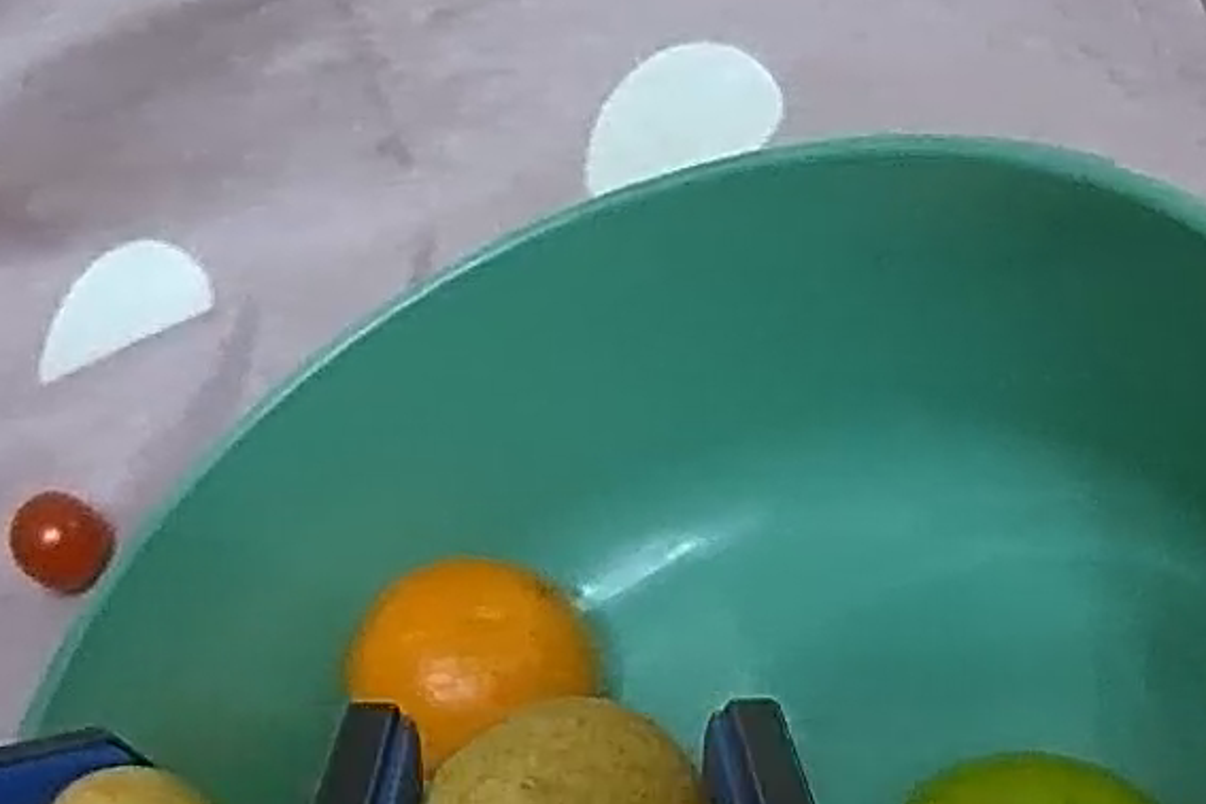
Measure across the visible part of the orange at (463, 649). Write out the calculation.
Real size ≈ 4.2 cm
Edges: (358, 701), (566, 600)
Size in pixels = sqrt((566 - 358)^2 + (701 - 600)^2) = 231 px
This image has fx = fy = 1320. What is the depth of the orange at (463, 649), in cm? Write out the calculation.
Distance = focal length * real size / size in pixels = 1320 * 4.2 / 231 = 24.0 cm
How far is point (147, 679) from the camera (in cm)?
21.7
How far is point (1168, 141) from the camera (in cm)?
32.2
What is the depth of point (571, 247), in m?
0.239
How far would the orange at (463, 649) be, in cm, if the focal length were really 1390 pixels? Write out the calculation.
Distance = focal length * real size / size in pixels = 1390 * 4.2 / 231 = 25.3 cm
